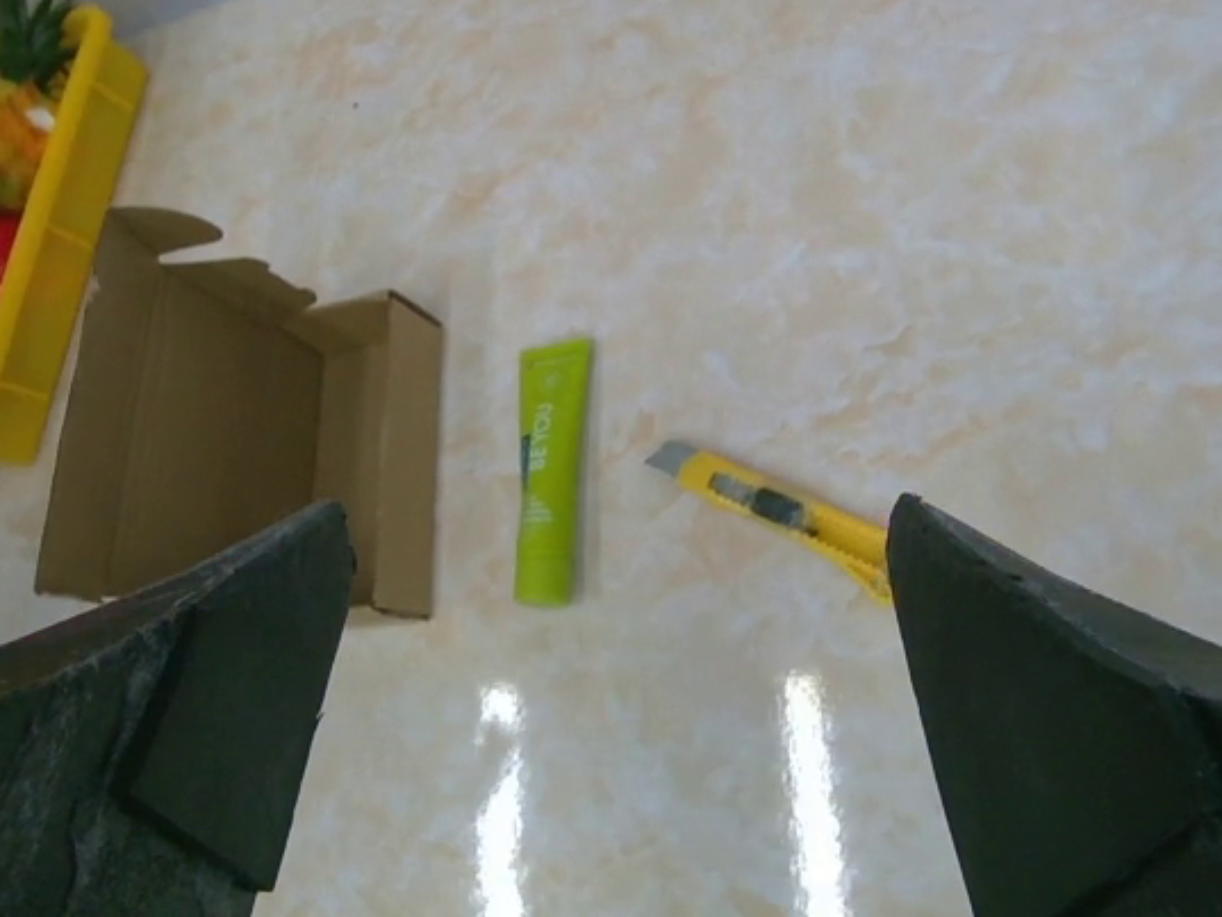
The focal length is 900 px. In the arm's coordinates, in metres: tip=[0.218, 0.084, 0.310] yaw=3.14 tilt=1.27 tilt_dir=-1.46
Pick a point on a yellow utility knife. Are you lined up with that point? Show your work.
Yellow utility knife: at (822, 529)
Spot straight below the gripper: (860, 669)
Error right in the image ≈ -0.011 m
Error up in the image ≈ 0.064 m
Image right, in the arm's axes = (cos(yaw), sin(yaw)) = (cos(3.14), sin(3.14)) = (-1.000, 0.002)
Image up, in the arm's axes = (-sin(yaw), cos(yaw)) = (-0.002, -1.000)
Move = error right × image right + error up × image up = -0.011 × (-1.000, 0.002) + 0.064 × (-0.002, -1.000) = (0.011, -0.064) m
Target = tip + move = (0.218, 0.084) + (0.011, -0.064) = (0.229, 0.020) m
Length of the move = √(0.011² + (-0.064)²) = 0.065 m
Lined up (within 0.02 m)? 0.065 ≥ 0.02, so no
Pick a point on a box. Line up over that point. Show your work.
Box: at (237, 403)
Spot straight below the gripper: (860, 669)
Error right in the image ≈ -0.316 m
Error up in the image ≈ 0.143 m
Image right, in the arm's axes = (cos(yaw), sin(yaw)) = (cos(3.14), sin(3.14)) = (-1.000, 0.002)
Image up, in the arm's axes = (-sin(yaw), cos(yaw)) = (-0.002, -1.000)
Move = error right × image right + error up × image up = -0.316 × (-1.000, 0.002) + 0.143 × (-0.002, -1.000) = (0.316, -0.144) m
Target = tip + move = (0.218, 0.084) + (0.316, -0.144) = (0.534, -0.060) m
Length of the move = √(0.316² + (-0.144)²) = 0.347 m
Lined up to begin with (within 0.02 m)? 0.347 ≥ 0.02, so no
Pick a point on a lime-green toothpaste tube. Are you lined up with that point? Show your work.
Lime-green toothpaste tube: at (556, 372)
Spot straight below the gripper: (860, 669)
Error right in the image ≈ -0.152 m
Error up in the image ≈ 0.165 m
Image right, in the arm's axes = (cos(yaw), sin(yaw)) = (cos(3.14), sin(3.14)) = (-1.000, 0.002)
Image up, in the arm's axes = (-sin(yaw), cos(yaw)) = (-0.002, -1.000)
Move = error right × image right + error up × image up = -0.152 × (-1.000, 0.002) + 0.165 × (-0.002, -1.000) = (0.152, -0.165) m
Target = tip + move = (0.218, 0.084) + (0.152, -0.165) = (0.370, -0.081) m
Length of the move = √(0.152² + (-0.165)²) = 0.224 m
Lined up (within 0.02 m)? 0.224 ≥ 0.02, so no
